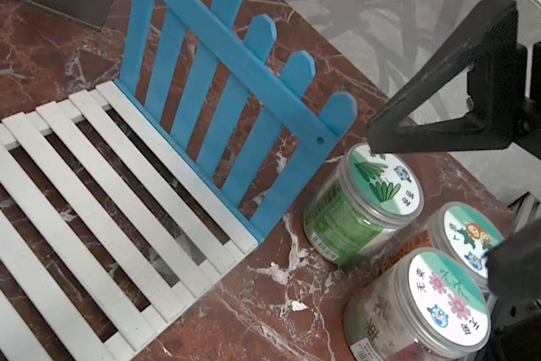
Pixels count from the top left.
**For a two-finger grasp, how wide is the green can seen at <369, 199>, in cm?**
Maybe 7.5 cm.

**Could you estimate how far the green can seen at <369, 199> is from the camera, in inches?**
The camera is 14.1 in from the green can seen at <369, 199>.

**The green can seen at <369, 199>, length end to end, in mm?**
About 116 mm.

